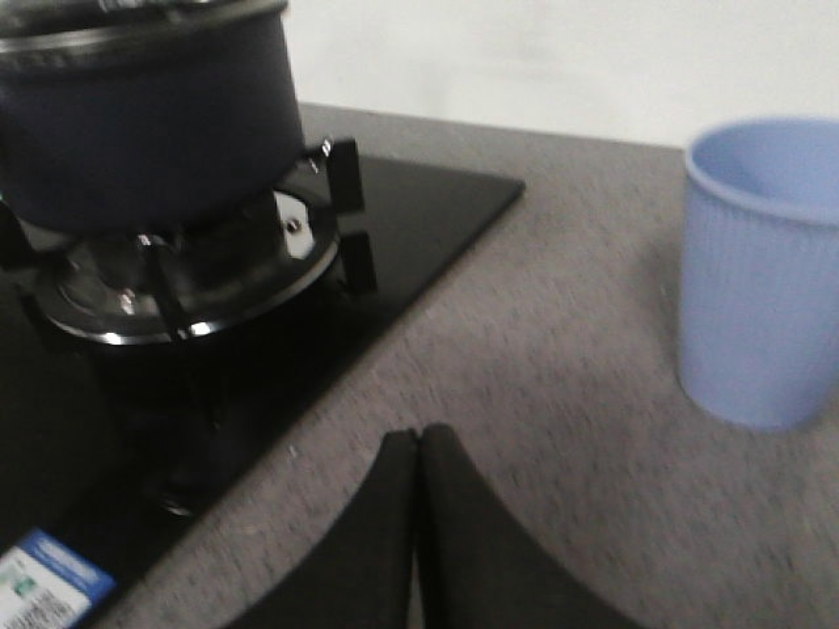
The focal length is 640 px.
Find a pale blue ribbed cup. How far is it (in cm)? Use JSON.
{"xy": [758, 307], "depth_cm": 21.8}
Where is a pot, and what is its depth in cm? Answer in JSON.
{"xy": [150, 114], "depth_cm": 27.7}
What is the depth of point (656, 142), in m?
0.499
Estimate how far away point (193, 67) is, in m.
0.277
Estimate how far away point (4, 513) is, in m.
0.253
